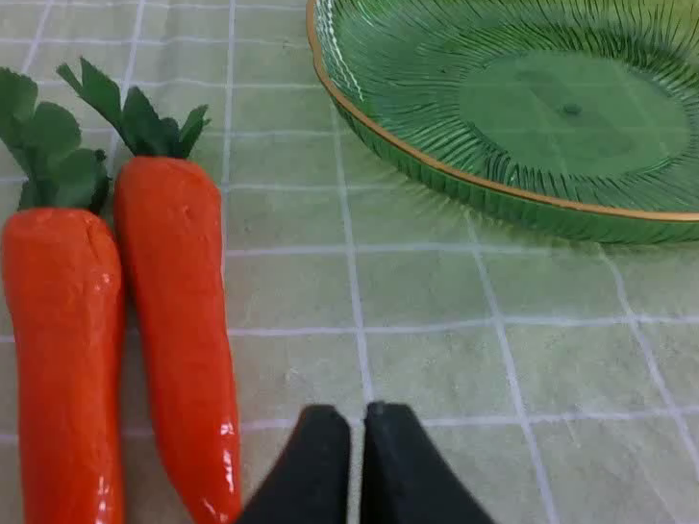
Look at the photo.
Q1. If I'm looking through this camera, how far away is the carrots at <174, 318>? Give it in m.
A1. 0.258 m

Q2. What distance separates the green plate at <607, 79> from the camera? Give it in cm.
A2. 41.9 cm

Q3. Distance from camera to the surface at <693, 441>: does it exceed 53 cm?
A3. No

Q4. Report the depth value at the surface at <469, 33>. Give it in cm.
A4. 43.9 cm

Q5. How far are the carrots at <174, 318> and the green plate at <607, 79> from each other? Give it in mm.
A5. 261 mm

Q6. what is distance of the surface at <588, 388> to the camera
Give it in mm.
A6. 280 mm

